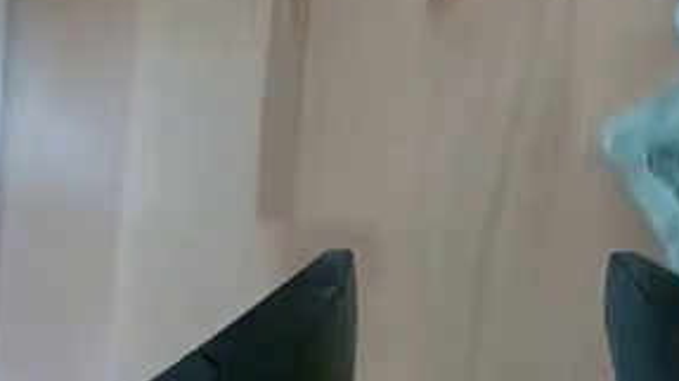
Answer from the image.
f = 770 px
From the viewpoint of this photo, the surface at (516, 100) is 17 cm away.
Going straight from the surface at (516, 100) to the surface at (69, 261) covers 14 cm.
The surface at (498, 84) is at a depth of 18 cm.
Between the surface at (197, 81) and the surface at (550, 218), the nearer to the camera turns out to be the surface at (550, 218).
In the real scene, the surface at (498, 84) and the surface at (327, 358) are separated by 11 cm, point to point.
